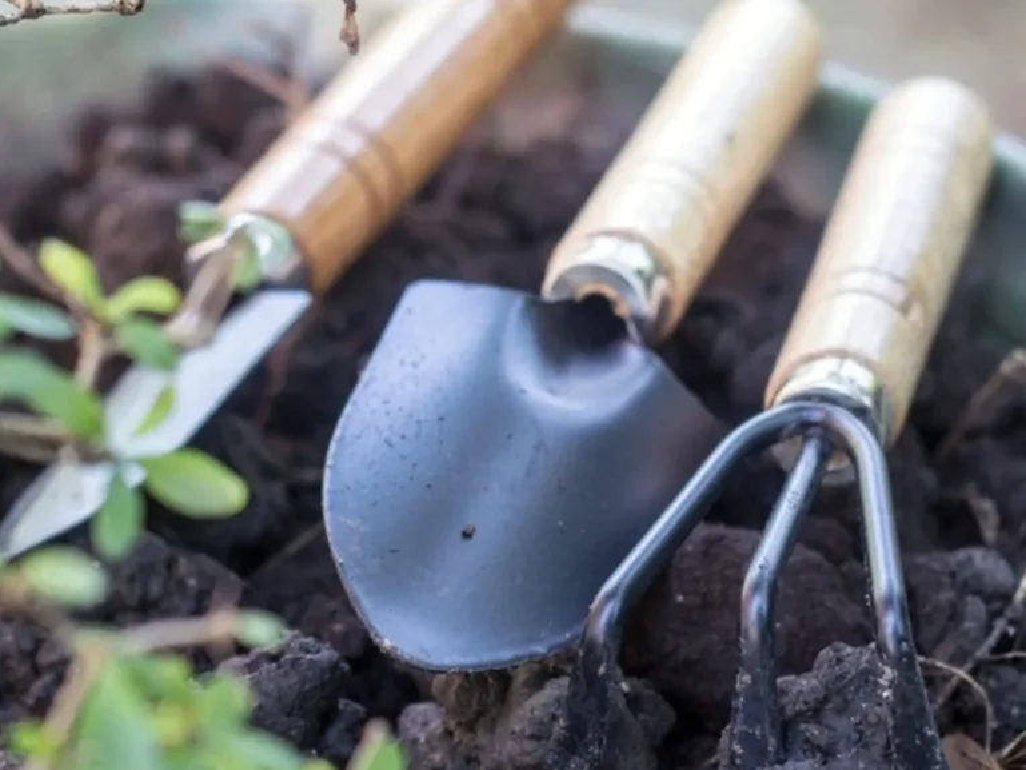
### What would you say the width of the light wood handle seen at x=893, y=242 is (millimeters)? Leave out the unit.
24

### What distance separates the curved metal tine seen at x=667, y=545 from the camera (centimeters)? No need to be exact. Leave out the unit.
34

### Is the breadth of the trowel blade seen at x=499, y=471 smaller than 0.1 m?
yes

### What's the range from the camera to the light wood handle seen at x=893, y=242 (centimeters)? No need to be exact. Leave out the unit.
39

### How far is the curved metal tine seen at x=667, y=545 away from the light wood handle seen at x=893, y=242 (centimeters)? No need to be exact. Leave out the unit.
8

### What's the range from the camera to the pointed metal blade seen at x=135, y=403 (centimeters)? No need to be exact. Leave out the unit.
40

